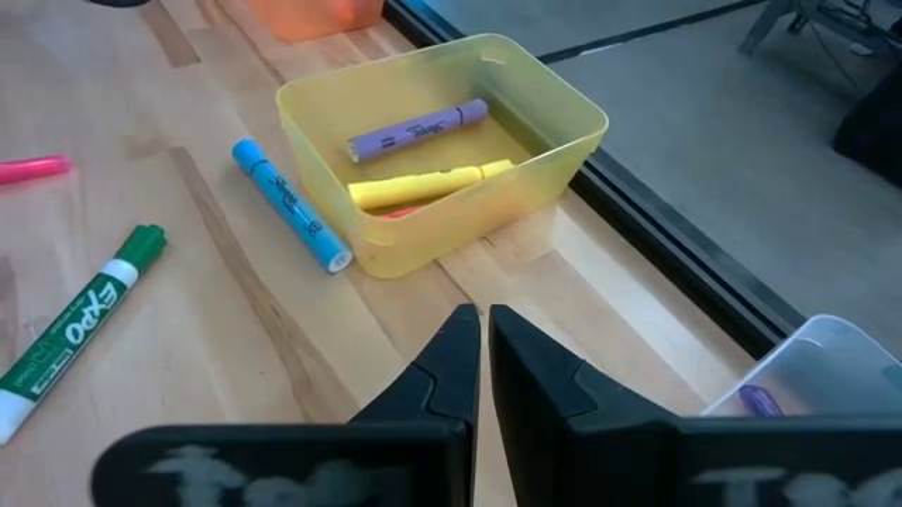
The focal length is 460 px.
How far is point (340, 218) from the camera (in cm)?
26.5
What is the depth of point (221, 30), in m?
0.415
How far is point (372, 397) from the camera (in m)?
0.235
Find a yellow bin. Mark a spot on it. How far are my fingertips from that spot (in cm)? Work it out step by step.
Where the fingertips would meet: pixel (493, 327), depth ≈ 10.9 cm
Yellow bin: pixel (439, 141), depth ≈ 36.2 cm
Forward = object depth - fingertip depth = 36.2 - 10.9 = 25.3 cm
Right of the fingertips ≈ -1.8 cm
Down from the fingertips ≈ -10.3 cm
Distance = √(forward² + right² + down²) = √(25.3² + (-1.8)² + (-10.3)²) = 27.4 cm
